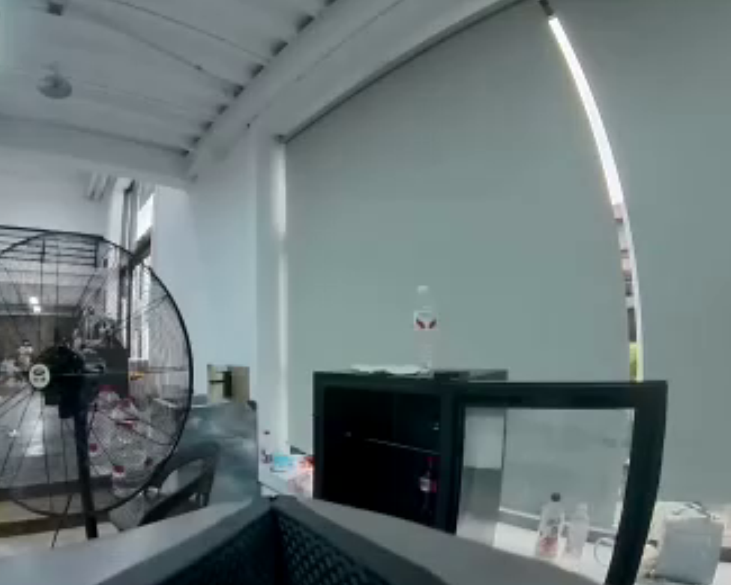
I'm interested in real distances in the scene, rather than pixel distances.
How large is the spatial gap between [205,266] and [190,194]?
3.313 feet

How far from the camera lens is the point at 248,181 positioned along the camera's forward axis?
7.827 ft

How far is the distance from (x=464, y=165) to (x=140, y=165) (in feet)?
9.587

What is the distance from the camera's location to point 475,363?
4.698 ft

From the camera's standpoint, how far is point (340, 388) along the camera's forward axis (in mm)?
898

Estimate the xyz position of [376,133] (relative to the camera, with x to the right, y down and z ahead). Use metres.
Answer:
(0.090, -0.905, 1.915)

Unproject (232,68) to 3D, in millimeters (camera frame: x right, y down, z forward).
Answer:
(-879, -1694, 2173)

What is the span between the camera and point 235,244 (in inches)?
94.47

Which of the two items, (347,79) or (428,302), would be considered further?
(347,79)

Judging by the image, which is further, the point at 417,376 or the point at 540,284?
the point at 540,284

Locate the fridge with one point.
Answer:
[394, 437]

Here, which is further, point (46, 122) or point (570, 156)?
point (46, 122)

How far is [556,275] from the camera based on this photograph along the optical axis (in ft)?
4.187

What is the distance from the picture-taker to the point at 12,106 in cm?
166.7

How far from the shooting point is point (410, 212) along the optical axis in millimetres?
1723

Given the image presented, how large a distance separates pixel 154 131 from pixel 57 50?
124.5 cm

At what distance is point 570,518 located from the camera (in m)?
0.546

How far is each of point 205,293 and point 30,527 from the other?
2200mm
